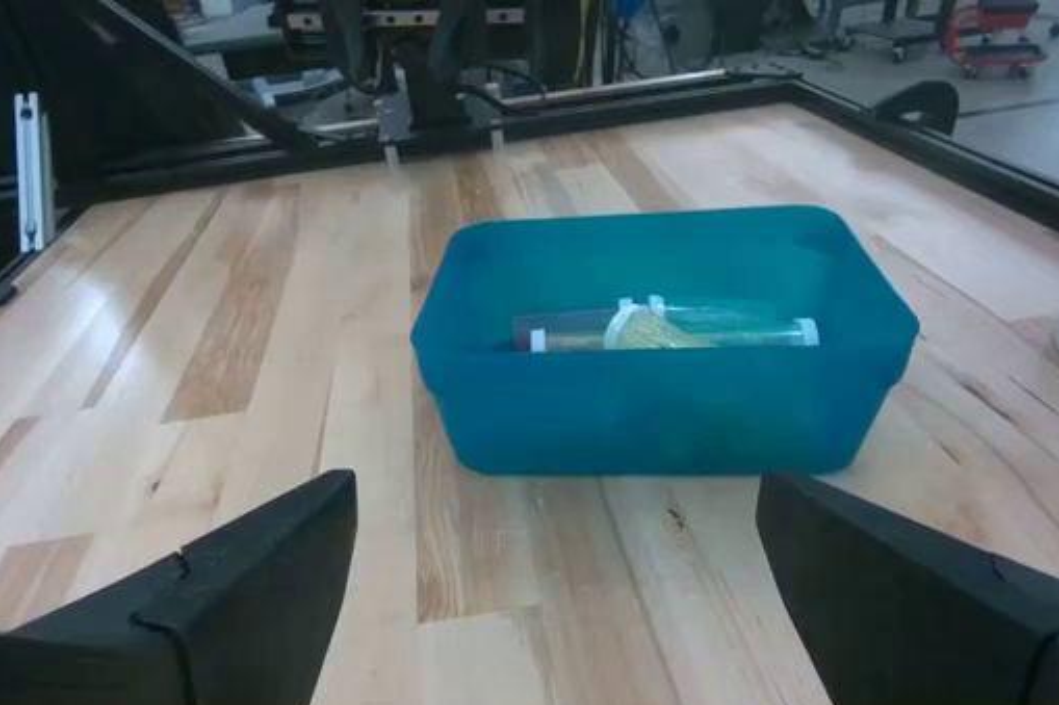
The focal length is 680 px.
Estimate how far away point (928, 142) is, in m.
0.51
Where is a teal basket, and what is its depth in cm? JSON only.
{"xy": [754, 408], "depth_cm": 24.9}
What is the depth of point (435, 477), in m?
0.30
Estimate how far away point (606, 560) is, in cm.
25.1
